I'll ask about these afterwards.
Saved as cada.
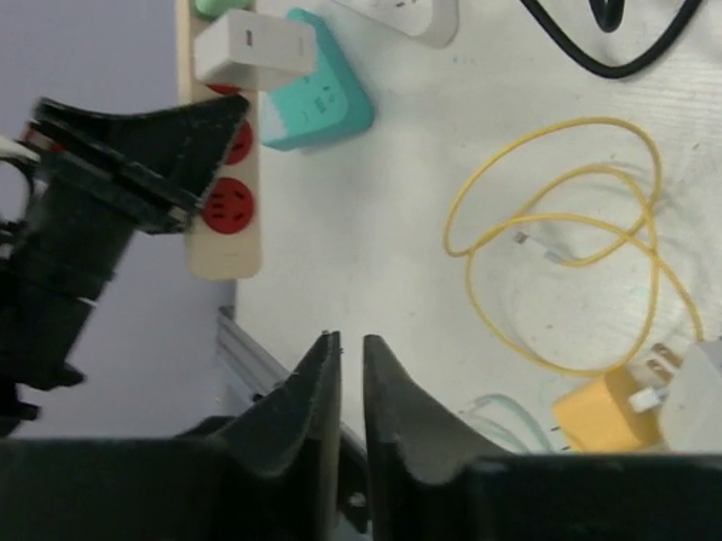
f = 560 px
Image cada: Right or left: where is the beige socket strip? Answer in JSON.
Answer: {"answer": "left"}
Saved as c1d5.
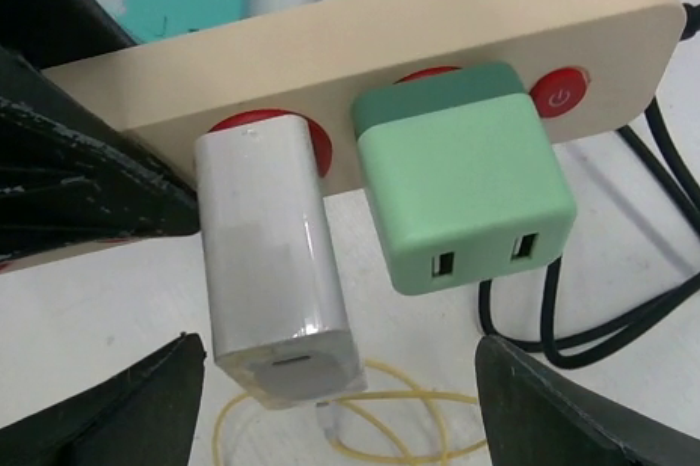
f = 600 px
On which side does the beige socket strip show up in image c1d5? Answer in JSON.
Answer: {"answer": "right"}
